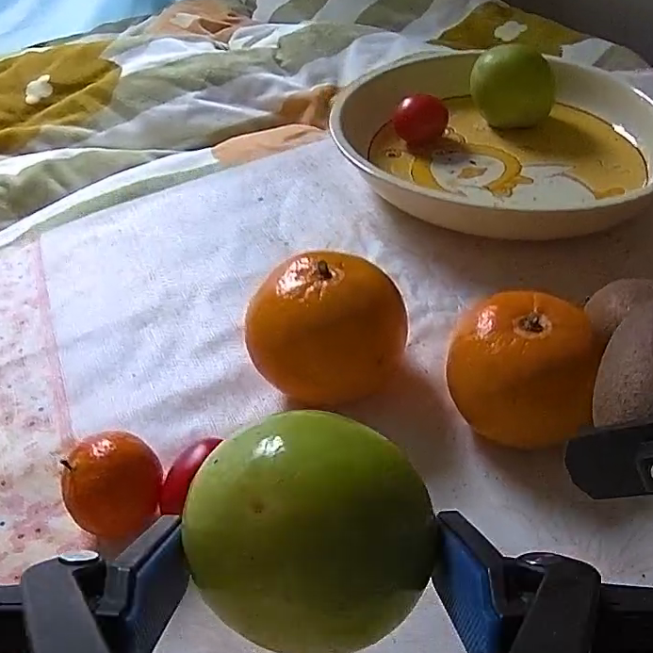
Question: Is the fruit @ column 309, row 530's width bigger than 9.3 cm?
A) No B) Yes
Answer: A

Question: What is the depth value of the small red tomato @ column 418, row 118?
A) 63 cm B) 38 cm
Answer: B

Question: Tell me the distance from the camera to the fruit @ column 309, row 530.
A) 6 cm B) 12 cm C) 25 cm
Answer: B

